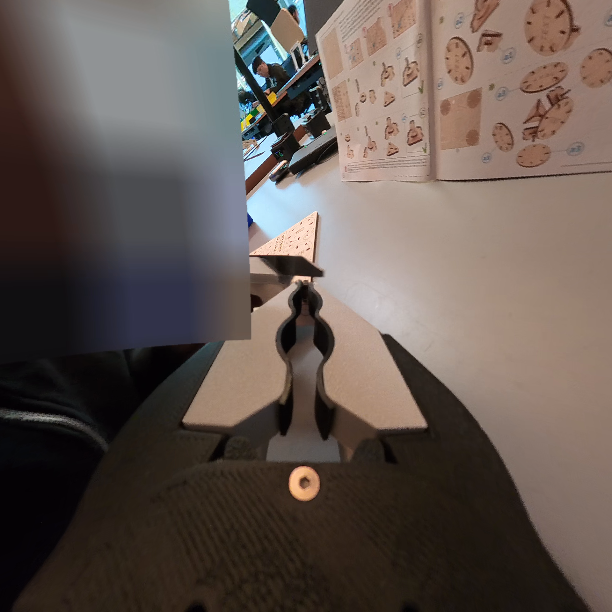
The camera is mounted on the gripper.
Camera distance of the surface at (592, 477), in mm?

93 millimetres.

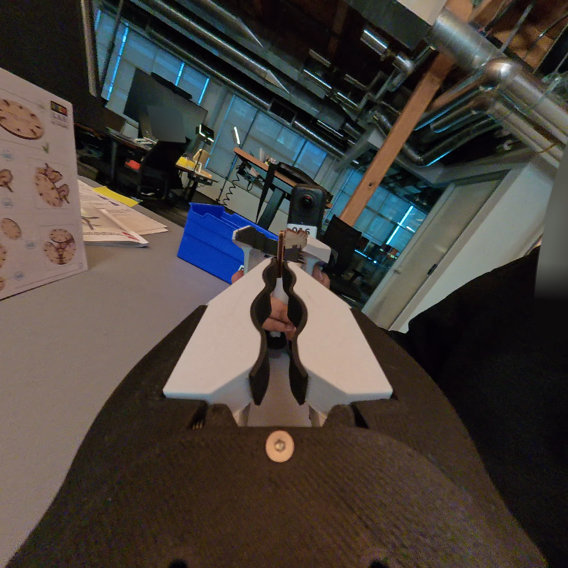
Camera distance of the surface at (395, 149), in mm?

2595 millimetres.

